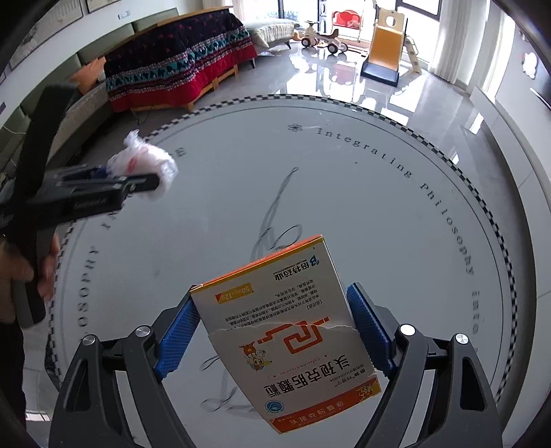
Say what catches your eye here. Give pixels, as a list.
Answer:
- small slide [386, 52]
- ride-on toy [320, 38]

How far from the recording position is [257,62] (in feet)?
4.997

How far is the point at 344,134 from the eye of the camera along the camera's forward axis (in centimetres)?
29.6

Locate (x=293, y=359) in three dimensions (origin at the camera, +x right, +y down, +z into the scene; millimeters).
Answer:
(9, 63, 91)

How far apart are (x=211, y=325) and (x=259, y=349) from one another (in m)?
0.026

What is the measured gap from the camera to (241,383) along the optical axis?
0.088 meters

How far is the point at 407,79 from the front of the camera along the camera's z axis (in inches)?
57.90

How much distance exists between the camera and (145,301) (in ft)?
0.633

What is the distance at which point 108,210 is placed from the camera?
115mm

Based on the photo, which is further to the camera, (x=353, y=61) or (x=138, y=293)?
(x=353, y=61)

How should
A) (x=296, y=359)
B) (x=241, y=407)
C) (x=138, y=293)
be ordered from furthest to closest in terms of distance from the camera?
1. (x=138, y=293)
2. (x=241, y=407)
3. (x=296, y=359)

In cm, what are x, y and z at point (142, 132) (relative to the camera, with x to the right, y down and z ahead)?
(-86.8, -64.8, 106.4)

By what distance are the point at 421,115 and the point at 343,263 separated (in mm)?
1590

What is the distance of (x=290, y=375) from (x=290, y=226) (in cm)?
15.8

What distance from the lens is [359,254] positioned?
207mm

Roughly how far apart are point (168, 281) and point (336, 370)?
0.612 feet

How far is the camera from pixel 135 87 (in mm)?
916

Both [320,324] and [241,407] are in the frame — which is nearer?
[320,324]
